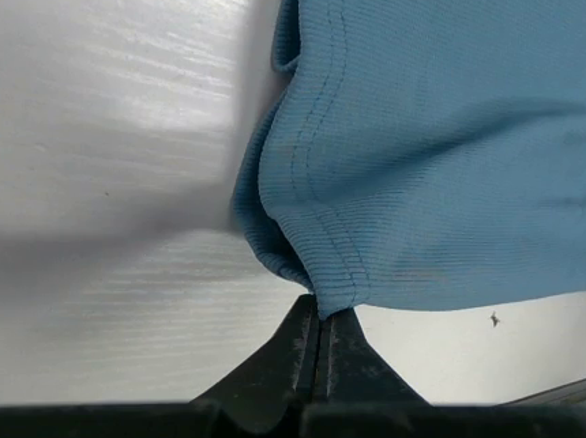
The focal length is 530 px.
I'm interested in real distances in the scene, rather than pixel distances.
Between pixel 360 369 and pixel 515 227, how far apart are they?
0.182 metres

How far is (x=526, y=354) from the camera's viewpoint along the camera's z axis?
13.20 inches

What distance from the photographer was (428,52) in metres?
0.181

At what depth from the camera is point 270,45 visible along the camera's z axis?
15.7 cm

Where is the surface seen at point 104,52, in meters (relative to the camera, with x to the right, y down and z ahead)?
(-0.045, -0.040, 0.135)

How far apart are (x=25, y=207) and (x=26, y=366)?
1.89 inches

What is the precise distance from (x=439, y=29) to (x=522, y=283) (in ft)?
0.463

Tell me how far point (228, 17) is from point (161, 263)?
0.241ft

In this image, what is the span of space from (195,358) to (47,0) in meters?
0.116

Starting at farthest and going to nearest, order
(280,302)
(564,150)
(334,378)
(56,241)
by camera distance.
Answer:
1. (564,150)
2. (280,302)
3. (56,241)
4. (334,378)

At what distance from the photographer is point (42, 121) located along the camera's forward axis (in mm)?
134

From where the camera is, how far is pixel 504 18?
194 millimetres

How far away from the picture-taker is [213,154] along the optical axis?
0.161 m

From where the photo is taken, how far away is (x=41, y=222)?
14.3cm

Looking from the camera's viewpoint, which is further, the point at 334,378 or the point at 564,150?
the point at 564,150

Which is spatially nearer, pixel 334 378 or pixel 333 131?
pixel 334 378

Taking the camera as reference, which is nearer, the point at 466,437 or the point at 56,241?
the point at 466,437

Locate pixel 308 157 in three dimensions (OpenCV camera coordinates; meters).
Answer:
(0.005, -0.019, 0.169)

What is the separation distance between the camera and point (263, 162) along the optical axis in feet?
0.536

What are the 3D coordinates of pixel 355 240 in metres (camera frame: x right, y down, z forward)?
(0.019, 0.007, 0.163)

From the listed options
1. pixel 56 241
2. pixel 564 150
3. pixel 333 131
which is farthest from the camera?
pixel 564 150

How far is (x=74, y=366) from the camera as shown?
163mm

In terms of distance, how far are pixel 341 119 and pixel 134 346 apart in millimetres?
97
